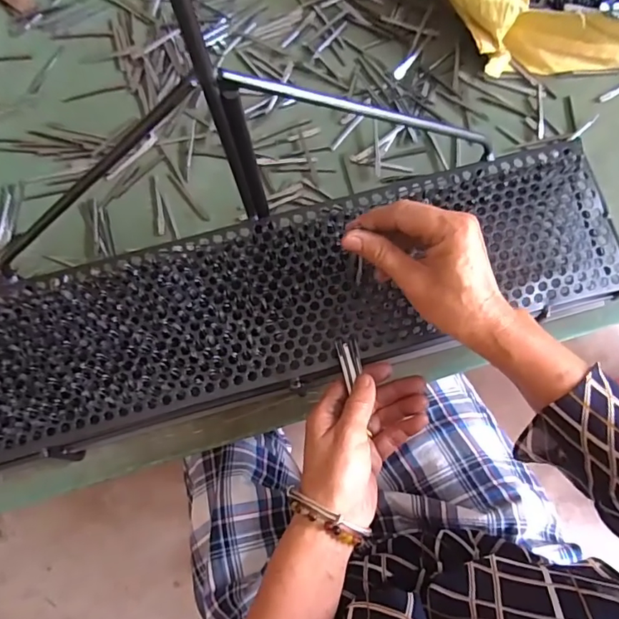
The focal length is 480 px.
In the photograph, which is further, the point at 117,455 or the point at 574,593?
the point at 117,455

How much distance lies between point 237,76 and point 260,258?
15.1 centimetres

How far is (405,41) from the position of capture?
56.4 cm

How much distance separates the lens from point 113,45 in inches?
23.12

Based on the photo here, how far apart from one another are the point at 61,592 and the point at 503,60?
1.210 metres

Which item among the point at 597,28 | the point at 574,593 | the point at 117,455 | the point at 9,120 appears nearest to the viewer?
the point at 574,593

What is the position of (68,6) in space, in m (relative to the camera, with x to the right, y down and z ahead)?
(-0.268, -0.334, 0.603)

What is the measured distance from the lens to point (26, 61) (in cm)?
58.6

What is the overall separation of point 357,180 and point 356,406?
0.889 ft

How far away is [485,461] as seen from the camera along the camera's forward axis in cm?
46.0

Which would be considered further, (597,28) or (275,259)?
(597,28)

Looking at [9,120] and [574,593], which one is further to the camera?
[9,120]

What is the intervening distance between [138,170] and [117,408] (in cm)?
26.6

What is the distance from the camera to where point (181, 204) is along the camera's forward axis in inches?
20.60

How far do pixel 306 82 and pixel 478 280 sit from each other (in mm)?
345

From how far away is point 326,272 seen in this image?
0.410 m

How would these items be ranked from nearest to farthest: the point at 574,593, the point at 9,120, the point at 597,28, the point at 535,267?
the point at 574,593, the point at 535,267, the point at 597,28, the point at 9,120

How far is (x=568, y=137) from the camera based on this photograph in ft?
1.701

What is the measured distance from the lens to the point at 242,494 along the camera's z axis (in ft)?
1.585

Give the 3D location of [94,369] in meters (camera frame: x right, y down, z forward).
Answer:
(-0.172, 0.051, 0.397)

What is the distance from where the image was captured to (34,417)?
39.2 centimetres

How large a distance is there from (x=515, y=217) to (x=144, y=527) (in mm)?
990

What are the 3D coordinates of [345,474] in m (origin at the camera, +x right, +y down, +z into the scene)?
(0.025, 0.112, 0.312)
